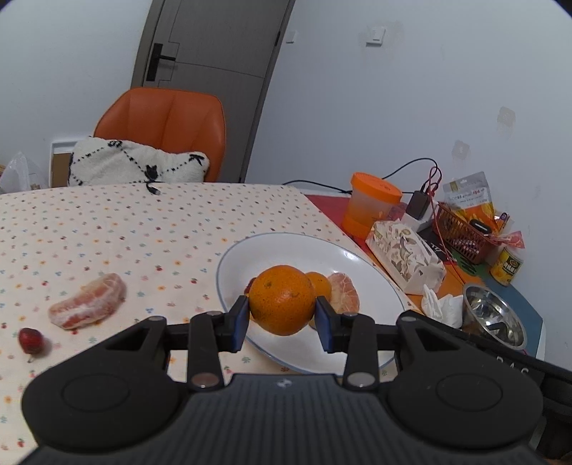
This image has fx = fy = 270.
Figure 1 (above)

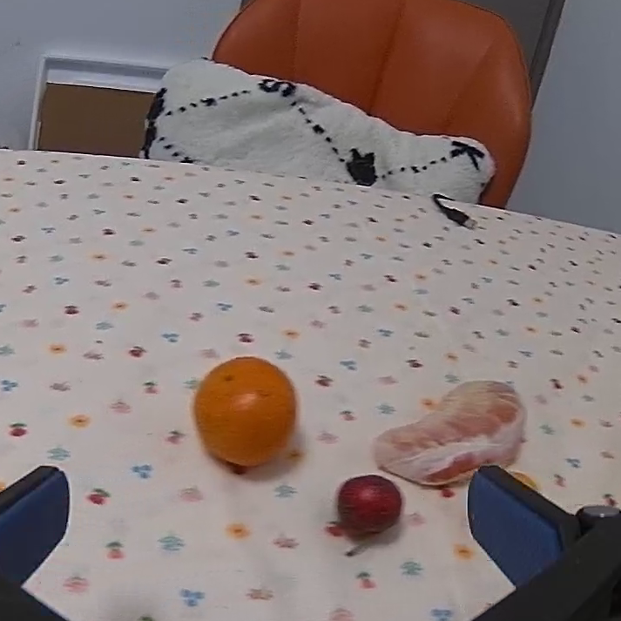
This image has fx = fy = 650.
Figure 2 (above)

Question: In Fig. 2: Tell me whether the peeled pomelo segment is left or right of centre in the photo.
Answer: Right

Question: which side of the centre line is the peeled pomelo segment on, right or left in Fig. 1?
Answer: Left

